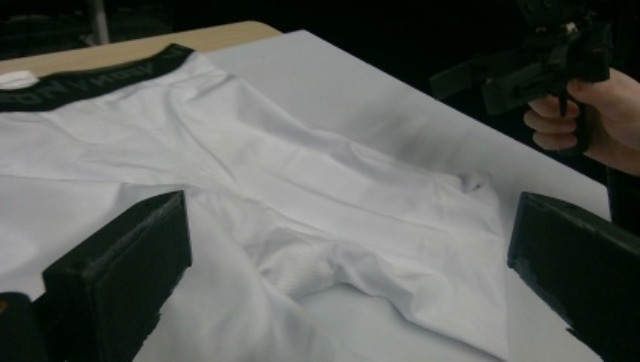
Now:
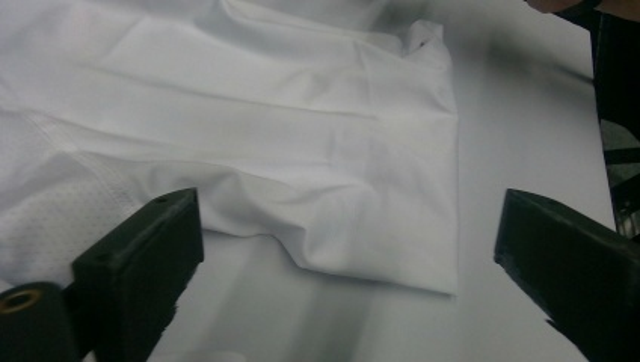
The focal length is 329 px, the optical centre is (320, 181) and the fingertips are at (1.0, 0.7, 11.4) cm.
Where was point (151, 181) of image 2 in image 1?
[334, 251]
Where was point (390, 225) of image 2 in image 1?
[461, 305]
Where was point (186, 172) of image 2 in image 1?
[348, 249]
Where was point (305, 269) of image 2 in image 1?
[410, 322]
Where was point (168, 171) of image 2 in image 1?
[341, 247]
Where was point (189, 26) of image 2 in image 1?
[329, 157]
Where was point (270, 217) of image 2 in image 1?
[394, 284]
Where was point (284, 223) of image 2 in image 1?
[402, 289]
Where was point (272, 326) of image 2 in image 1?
[390, 354]
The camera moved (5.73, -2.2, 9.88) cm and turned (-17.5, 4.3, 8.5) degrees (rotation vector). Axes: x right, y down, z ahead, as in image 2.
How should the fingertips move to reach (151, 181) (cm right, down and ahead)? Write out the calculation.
Same point in image 1: (334, 251)
Lens distortion: small
Corrected for the turn = (334, 251) rotated by (17.5, -4.3, -8.5) degrees = (312, 149)
Shift in x = 312 - 151 = 161 px
Pixels from centre = 312 - 320 = -8 px
Depth = (focal length * move right - pixels from centre * move ahead) / shift = (329 * 5.73 - (-8) * 9.88) / 161 = (1885.17 - (-79.04)) / 161 = 1964.21 / 161 = 12.2 cm
Right of the camera = (x - centre x) * depth / focal length = (151 - 320) * 12.2 / 329 = -6.3 cm
Down from the camera = (y - centre y) * depth / focal length = (181 - 181) * 12.2 / 329 = 0.0 cm
Offset = (right, down, depth) - fingertips = (-6.3, 0.0, 12.2) - (1.0, 0.7, 11.4) = (-7.3, -0.7, 0.8) cm
Would the fingertips close on that exact spot? no
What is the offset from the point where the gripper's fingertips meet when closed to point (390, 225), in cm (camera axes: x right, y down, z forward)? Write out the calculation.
Same point in image 1: (461, 305)
Lens distortion: small
Corrected for the turn = (461, 305) rotated by (17.5, -4.3, -8.5) degrees = (434, 179)
Shift in y = 179 - 225 = -46 px
Pixels from centre = 179 - 181 = -2 px
Depth = (focal length * move down - pixels from centre * move ahead) / shift = (329 * (-2.2) - (-2) * 9.88) / (-46) = (-723.8 - (-19.76)) / (-46) = -704.04 / (-46) = 15.3 cm
Right of the camera = (x - centre x) * depth / focal length = (390 - 320) * 15.3 / 329 = 3.3 cm
Down from the camera = (y - centre y) * depth / focal length = (225 - 181) * 15.3 / 329 = 2.0 cm
Offset = (right, down, depth) - fingertips = (3.3, 2.0, 15.3) - (1.0, 0.7, 11.4) = (2.3, 1.3, 3.9) cm
Would the fingertips close on that exact spot? no
